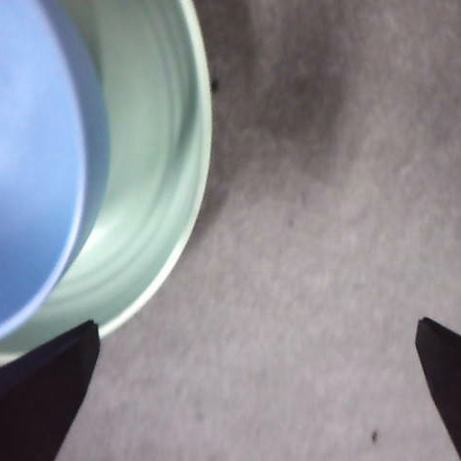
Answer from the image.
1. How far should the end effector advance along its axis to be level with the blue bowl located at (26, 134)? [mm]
73 millimeters
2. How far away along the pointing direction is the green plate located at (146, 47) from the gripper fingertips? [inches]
2.9 inches
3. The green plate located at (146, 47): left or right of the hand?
left
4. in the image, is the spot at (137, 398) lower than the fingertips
yes
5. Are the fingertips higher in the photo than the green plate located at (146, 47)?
no
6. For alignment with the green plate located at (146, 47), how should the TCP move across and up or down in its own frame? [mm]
43 millimeters to the left, then 77 millimeters up
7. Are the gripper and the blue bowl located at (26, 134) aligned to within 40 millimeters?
no
